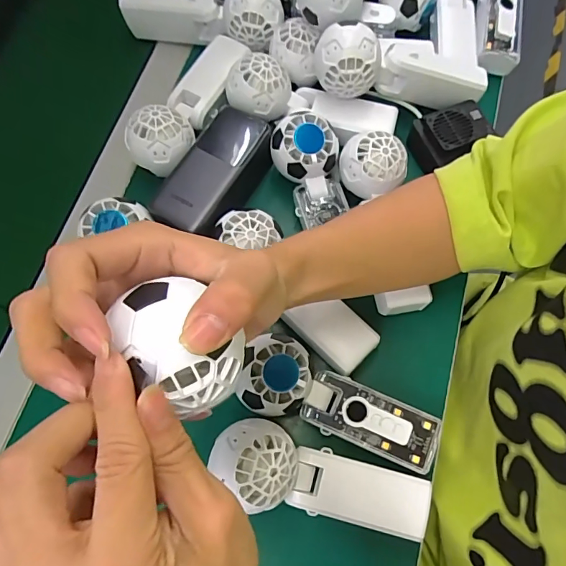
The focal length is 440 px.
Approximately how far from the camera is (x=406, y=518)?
1.033ft

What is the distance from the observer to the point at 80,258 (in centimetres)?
17.4

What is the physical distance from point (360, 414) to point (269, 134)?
266 millimetres

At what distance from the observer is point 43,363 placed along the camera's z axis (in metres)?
0.173

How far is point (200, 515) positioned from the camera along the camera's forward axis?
6.37 inches

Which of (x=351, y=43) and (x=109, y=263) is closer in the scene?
(x=109, y=263)

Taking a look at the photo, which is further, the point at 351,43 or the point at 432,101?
the point at 432,101

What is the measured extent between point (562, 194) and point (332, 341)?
0.198 metres

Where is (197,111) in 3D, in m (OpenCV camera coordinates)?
(-0.084, -0.169, 0.451)

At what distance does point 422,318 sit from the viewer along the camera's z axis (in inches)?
15.27

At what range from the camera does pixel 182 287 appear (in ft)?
0.650

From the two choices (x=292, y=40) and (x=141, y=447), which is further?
(x=292, y=40)

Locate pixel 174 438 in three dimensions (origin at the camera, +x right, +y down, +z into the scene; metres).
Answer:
(-0.041, 0.060, 0.170)

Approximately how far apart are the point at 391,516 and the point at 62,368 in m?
0.261

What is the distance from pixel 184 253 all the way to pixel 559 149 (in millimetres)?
248

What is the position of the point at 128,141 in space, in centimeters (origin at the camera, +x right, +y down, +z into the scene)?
(-14.1, -13.0, 42.1)

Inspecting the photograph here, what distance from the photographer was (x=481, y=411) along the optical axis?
1.173ft

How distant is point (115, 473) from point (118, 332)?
56 millimetres

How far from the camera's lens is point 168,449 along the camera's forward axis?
0.167 metres

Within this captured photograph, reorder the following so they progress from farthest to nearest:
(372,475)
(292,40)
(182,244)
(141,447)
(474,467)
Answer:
(292,40) > (474,467) > (372,475) > (182,244) > (141,447)

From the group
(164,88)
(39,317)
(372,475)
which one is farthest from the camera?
(164,88)

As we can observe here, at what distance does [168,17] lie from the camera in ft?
1.583

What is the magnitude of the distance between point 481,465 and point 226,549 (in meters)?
0.269
